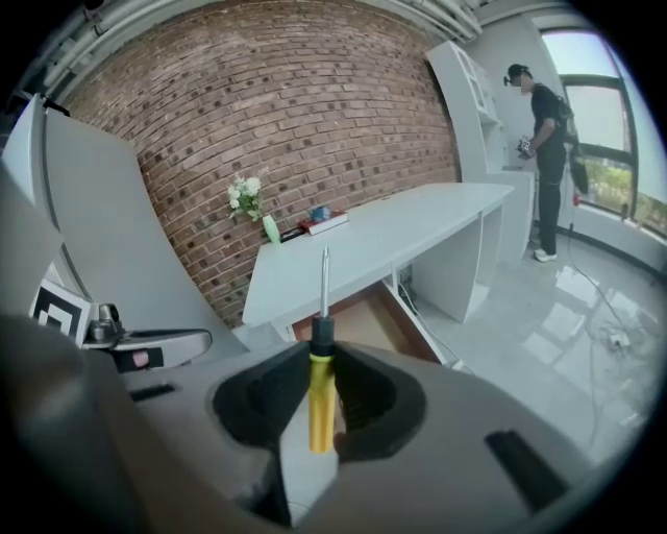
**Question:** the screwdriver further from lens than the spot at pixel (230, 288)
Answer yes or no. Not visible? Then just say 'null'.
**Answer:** No.

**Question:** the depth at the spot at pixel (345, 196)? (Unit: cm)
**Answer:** Approximately 81.4 centimetres.

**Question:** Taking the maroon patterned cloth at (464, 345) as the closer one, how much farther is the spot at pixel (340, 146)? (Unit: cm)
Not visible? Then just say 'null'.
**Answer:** null

